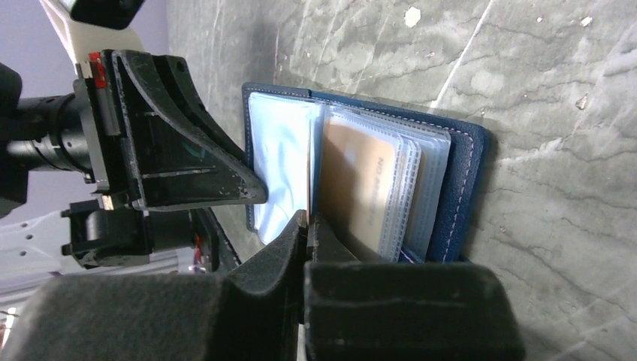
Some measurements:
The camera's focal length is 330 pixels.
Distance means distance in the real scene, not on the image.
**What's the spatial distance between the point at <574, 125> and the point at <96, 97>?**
23.4 cm

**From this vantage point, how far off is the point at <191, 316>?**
3.1 cm

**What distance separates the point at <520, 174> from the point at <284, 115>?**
11.9 cm

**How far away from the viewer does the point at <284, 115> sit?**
17.5 cm

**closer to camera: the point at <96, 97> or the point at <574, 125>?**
the point at <574, 125>

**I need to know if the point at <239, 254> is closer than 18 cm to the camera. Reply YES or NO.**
NO

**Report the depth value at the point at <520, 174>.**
9.0 cm

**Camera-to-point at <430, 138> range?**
10.2 cm

